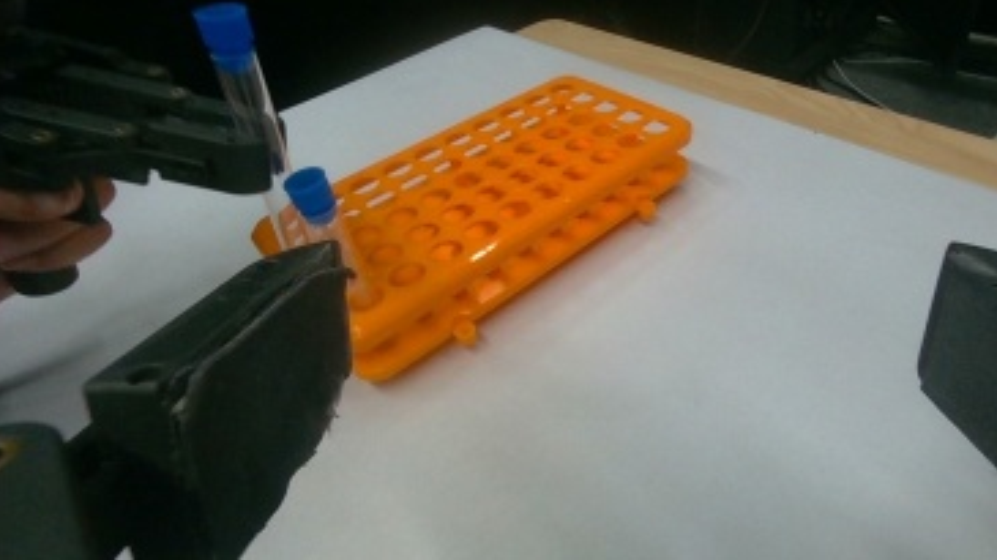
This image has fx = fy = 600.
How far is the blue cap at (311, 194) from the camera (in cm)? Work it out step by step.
Actual size ≈ 2.2 cm
Opposite edges: (299, 170), (325, 221)
Size in the image = √((325 - 299)² + (221 - 170)²) = 57 px
Depth = focal length × actual size / size in the image = 600 × 2.2 / 57 = 23.2 cm
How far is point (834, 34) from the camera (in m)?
1.799
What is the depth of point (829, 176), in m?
0.392
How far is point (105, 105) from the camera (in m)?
0.237
